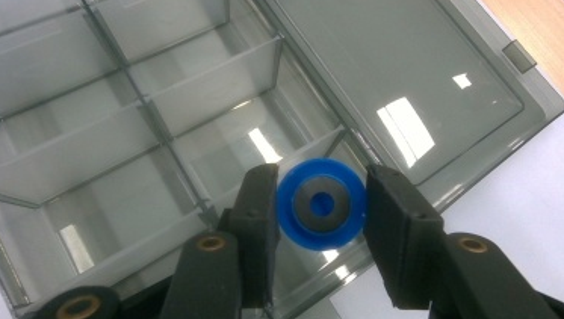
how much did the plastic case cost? can't tell from the photo
Please compute the straight-line distance between the point at (282, 183) and the blue disc located at (321, 204). I need it in centimetres. Around 1.2 centimetres, point to point.
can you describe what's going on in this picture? a dark gripper is holding a small round blue object with a grey ring in its middle. behind it is an open, see-through plastic case with several empty-looking compartments and a flat lid. the case sits on a pale surface, with a bit of wood-coloured surface in the top right corner.
